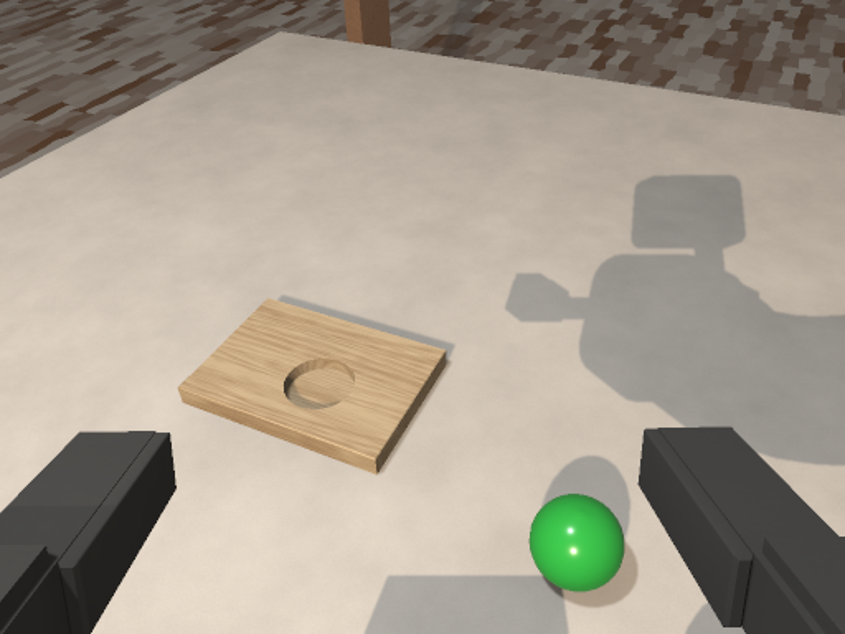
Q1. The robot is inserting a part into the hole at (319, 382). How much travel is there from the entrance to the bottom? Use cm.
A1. 0.8 cm.

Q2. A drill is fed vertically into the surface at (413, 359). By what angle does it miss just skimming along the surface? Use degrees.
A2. 90°.

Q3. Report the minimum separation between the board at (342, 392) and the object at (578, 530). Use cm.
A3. 8.4 cm.

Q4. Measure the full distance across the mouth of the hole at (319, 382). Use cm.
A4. 3.9 cm.

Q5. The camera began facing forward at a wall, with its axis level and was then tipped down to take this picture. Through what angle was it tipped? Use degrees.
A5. 40°.

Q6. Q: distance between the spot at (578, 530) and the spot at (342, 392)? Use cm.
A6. 16.1 cm.

